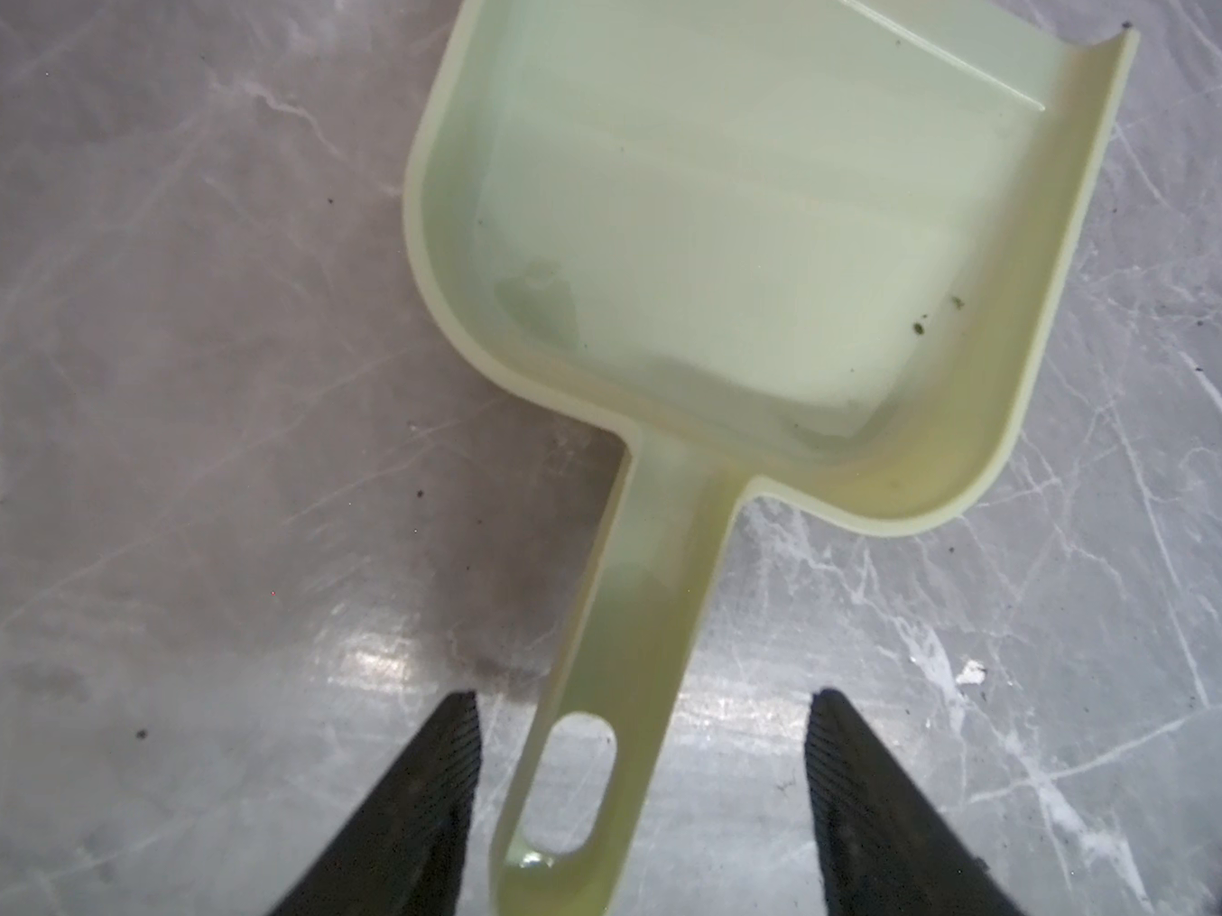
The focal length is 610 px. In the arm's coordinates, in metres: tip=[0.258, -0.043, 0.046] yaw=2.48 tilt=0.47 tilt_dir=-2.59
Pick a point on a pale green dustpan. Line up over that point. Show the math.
Pale green dustpan: at (754, 163)
Spot straight below the gripper: (630, 701)
Error right in the picture ≈ 0.032 m
Error up in the picture ≈ 0.093 m
Picture right, in the arm's axes = (cos(yaw), sin(yaw)) = (cos(2.48), sin(2.48)) = (-0.789, 0.614)
Picture up, in the arm's axes = (-sin(yaw), cos(yaw)) = (-0.614, -0.789)
Move = error right × picture right + error up × picture up = 0.032 × (-0.789, 0.614) + 0.093 × (-0.614, -0.789) = (-0.082, -0.054) m
New position = tip + move = (0.258, -0.043) + (-0.082, -0.054) = (0.176, -0.097) m
Length of the move = √((-0.082)² + (-0.054)²) = 0.098 m
Lined up before the move (within 0.02 m)? 0.098 ≥ 0.02, so no
